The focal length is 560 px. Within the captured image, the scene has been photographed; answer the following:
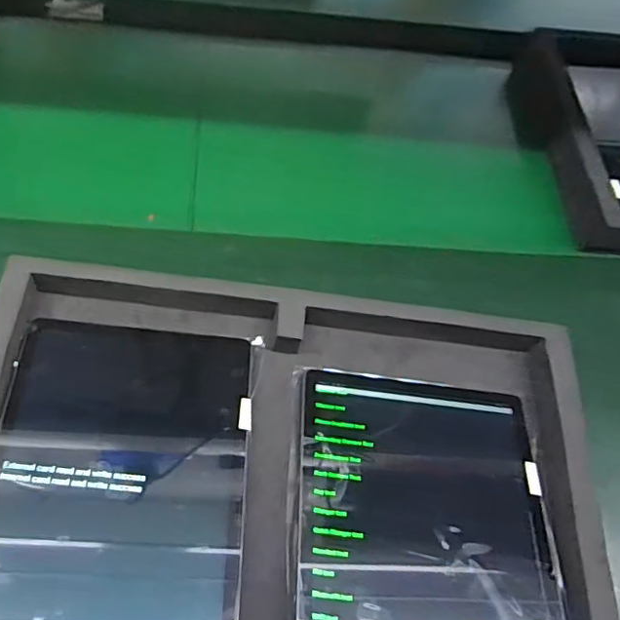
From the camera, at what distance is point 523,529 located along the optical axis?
15.49 inches

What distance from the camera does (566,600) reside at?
1.212 feet

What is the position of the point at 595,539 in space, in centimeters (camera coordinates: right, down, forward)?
(19.2, 16.1, 39.8)

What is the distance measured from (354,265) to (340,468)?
18.3 centimetres

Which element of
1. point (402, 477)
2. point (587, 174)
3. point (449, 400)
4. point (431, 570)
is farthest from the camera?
point (587, 174)

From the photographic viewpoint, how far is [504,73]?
74.8 cm

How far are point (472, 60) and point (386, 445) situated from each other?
53.6 centimetres

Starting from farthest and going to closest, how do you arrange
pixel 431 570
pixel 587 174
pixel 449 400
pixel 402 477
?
1. pixel 587 174
2. pixel 449 400
3. pixel 402 477
4. pixel 431 570

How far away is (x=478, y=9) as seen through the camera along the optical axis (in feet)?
4.565

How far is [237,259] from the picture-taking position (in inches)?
19.82

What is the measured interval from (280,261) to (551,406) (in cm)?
24.3

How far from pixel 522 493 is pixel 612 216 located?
11.97 inches

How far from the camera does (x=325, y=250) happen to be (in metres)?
0.500

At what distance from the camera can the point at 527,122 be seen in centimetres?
73.5

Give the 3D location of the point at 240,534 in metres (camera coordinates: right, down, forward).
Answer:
(-0.044, 0.143, 0.334)

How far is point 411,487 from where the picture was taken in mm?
393

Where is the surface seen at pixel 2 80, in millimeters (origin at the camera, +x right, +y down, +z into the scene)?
(-534, -388, 978)

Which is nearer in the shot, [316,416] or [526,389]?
[316,416]

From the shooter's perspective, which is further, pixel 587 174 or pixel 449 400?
pixel 587 174

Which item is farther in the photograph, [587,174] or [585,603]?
[587,174]

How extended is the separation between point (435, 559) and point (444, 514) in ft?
0.110

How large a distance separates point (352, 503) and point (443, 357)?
0.511 feet

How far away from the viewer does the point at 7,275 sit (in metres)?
0.385
